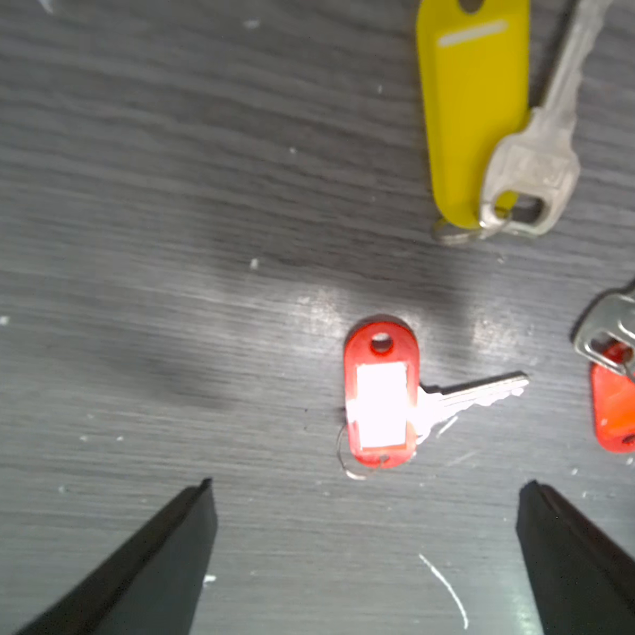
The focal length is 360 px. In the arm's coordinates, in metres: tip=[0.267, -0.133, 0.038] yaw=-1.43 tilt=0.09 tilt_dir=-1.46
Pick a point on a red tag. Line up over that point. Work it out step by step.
Red tag: pixel (380, 352)
Spot straight below the gripper: (352, 446)
Offset right in the picture ≈ 0.008 m
Offset up in the picture ≈ 0.031 m
Picture right, in the arm's axes = (cos(yaw), sin(yaw)) = (cos(-1.43), sin(-1.43)) = (0.140, -0.990)
Picture up, in the arm's axes = (-sin(yaw), cos(yaw)) = (0.990, 0.140)
Move = offset right * picture right + offset up * picture up = 0.008 * (0.140, -0.990) + 0.031 * (0.990, 0.140) = (0.032, -0.004) m
Goal = tip + move = (0.267, -0.133) + (0.032, -0.004) = (0.299, -0.137) m
Distance to move = sqrt(0.032^2 + (-0.004)^2) = 0.032 m
Lined up to begin with (within 0.02 m)? 0.032 >= 0.02, so no
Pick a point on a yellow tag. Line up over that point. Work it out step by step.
Yellow tag: pixel (472, 47)
Spot straight below the gripper: (352, 446)
Offset right in the picture ≈ 0.024 m
Offset up in the picture ≈ 0.099 m
Picture right, in the arm's axes = (cos(yaw), sin(yaw)) = (cos(-1.43), sin(-1.43)) = (0.140, -0.990)
Picture up, in the arm's axes = (-sin(yaw), cos(yaw)) = (0.990, 0.140)
Move = offset right * picture right + offset up * picture up = 0.024 * (0.140, -0.990) + 0.099 * (0.990, 0.140) = (0.101, -0.010) m
Goal = tip + move = (0.267, -0.133) + (0.101, -0.010) = (0.368, -0.143) m
Distance to move = sqrt(0.101^2 + (-0.010)^2) = 0.101 m
Lined up to begin with (within 0.02 m)? 0.101 >= 0.02, so no
